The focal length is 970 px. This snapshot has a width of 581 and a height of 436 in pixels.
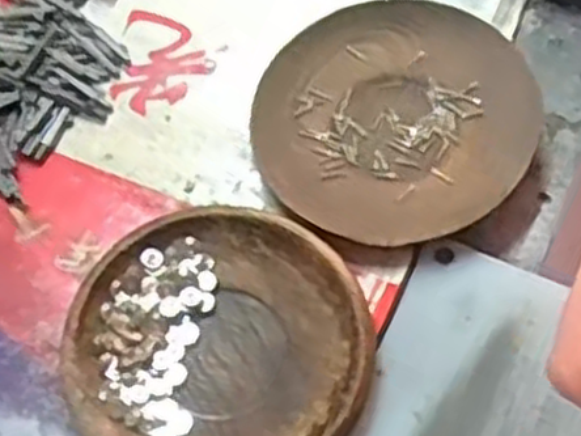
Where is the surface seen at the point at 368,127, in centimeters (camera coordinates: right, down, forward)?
(3.3, -3.8, 41.0)

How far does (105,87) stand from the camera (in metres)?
0.437

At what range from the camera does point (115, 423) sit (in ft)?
1.152

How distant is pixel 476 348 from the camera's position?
356 mm

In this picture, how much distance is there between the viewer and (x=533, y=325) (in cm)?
35.8

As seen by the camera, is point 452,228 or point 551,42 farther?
point 551,42

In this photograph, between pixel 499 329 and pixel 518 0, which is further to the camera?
pixel 518 0

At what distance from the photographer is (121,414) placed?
13.89 inches

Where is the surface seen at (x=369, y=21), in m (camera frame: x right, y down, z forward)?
(0.035, -0.086, 0.428)

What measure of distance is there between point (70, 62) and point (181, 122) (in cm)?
6.0

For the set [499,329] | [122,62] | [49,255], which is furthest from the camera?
[122,62]

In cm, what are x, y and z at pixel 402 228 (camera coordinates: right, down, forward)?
(4.4, 0.4, 38.1)

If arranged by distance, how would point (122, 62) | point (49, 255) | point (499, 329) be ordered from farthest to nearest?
point (122, 62), point (49, 255), point (499, 329)

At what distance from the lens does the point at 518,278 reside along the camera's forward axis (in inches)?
14.55

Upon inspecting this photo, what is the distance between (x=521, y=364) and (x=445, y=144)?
0.326 feet

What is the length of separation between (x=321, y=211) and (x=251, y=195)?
3.3 centimetres

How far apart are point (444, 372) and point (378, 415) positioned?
0.029 metres

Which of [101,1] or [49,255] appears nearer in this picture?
[49,255]

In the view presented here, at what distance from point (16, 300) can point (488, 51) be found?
221mm

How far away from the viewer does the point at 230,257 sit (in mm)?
383

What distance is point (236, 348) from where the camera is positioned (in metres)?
0.368

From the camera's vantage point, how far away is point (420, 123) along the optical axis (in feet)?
1.334

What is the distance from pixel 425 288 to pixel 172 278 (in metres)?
0.098
